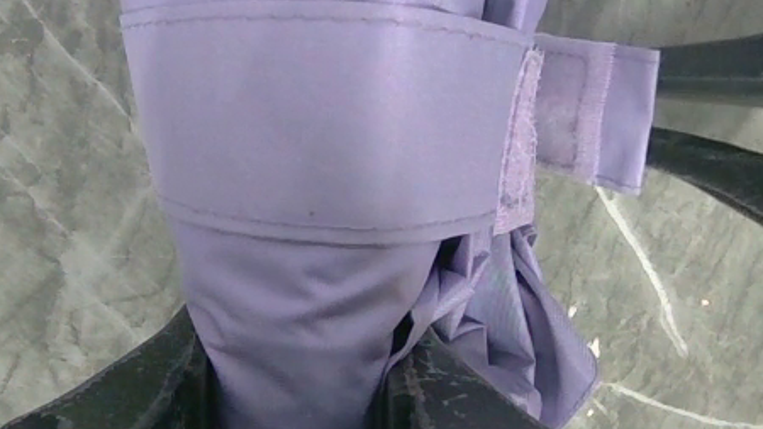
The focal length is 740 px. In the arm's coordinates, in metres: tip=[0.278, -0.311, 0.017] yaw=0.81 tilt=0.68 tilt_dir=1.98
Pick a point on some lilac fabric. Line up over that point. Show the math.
Lilac fabric: pixel (358, 97)
Going straight down, the gripper lands at: (297, 266)
Gap right in the picture ≈ -0.007 m (measured in the arm's xy plane; from this camera angle, the point appears right of the landing spot)
Gap up in the picture ≈ 0.045 m
Picture right, in the arm's axes = (cos(yaw), sin(yaw)) = (cos(0.81), sin(0.81)) = (0.689, 0.724)
Picture up, in the arm's axes = (-sin(yaw), cos(yaw)) = (-0.724, 0.689)
Move = gap right · picture right + gap up · picture up = -0.007 · (0.689, 0.724) + 0.045 · (-0.724, 0.689) = (-0.037, 0.026) m
New position = tip + move = (0.278, -0.311) + (-0.037, 0.026) = (0.241, -0.285) m
Distance to move = √((-0.037)² + 0.026²) = 0.045 m
Already lined up (within 0.02 m)? 0.045 ≥ 0.02, so no
